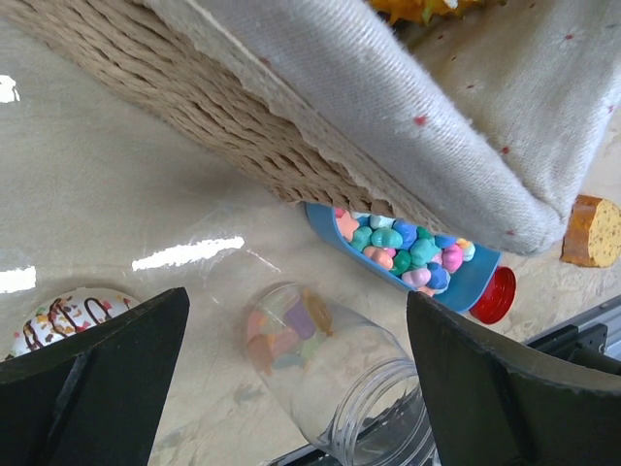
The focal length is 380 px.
For this image, is the spot at pixel [55, 260] less than 400 millimeters away from the camera?
=> yes
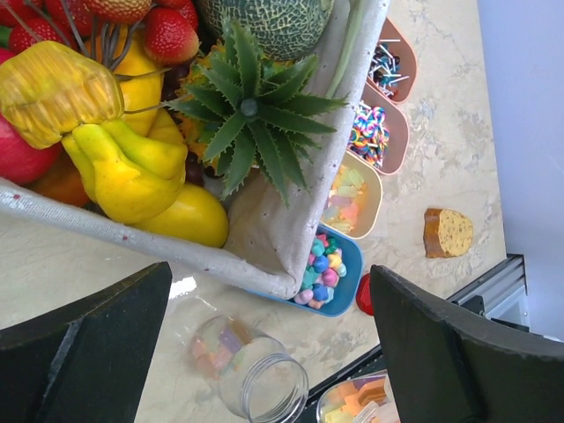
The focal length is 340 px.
For this image, is the spot at pixel [538, 172] less than 1300 millimeters away from the camera?
=> yes
